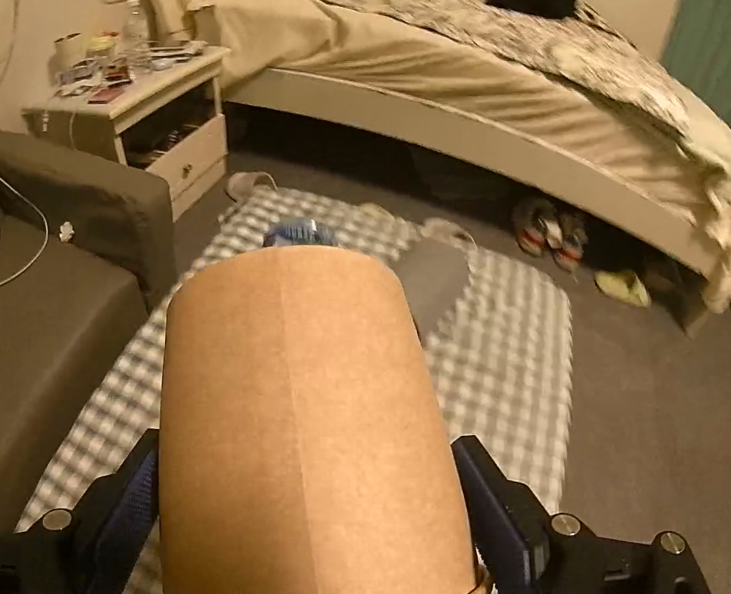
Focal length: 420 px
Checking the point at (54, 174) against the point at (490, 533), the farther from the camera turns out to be the point at (54, 174).
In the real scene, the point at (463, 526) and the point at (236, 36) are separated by 52.8 in, point to point.
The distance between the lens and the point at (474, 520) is 3.2 in.
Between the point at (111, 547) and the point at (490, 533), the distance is 3.1 in.
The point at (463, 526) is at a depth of 2.9 in.
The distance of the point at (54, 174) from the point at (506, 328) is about 30.4 in.
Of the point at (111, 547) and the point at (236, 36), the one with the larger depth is the point at (236, 36).
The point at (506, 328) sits 15.8 in from the camera.
